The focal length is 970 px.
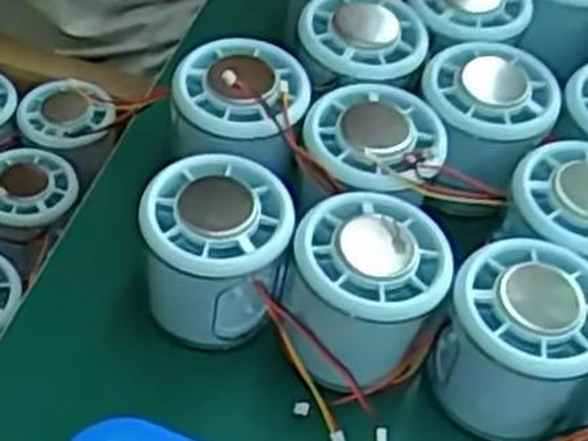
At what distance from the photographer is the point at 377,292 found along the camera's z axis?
1.123 ft

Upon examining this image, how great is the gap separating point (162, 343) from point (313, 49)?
0.142 metres

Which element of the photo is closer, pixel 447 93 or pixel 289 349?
pixel 289 349

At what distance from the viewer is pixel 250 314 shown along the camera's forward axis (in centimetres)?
37.9

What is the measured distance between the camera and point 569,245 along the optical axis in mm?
369

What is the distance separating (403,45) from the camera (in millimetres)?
427

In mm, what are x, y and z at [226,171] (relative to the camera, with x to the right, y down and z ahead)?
(-26, -19, 370)

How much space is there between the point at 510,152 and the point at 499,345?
0.099 metres

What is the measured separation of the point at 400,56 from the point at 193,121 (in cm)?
9.6

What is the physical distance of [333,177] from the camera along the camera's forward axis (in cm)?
38.6

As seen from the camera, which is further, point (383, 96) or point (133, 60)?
point (133, 60)

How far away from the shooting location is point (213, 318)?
1.199 ft

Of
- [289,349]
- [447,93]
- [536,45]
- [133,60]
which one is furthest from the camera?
[133,60]

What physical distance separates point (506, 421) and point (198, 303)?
4.80 inches

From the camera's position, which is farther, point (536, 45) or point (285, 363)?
point (536, 45)

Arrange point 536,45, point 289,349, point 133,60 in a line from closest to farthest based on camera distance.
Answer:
point 289,349 → point 536,45 → point 133,60

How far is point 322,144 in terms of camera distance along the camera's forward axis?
386 millimetres

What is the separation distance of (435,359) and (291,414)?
0.192 feet

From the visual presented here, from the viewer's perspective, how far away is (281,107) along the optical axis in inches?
15.56

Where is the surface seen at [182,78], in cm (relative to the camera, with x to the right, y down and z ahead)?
(-4.6, -5.9, 39.9)

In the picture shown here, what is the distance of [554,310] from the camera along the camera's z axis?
342 mm

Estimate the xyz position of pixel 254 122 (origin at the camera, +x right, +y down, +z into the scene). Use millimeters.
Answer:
(-16, -39, 387)
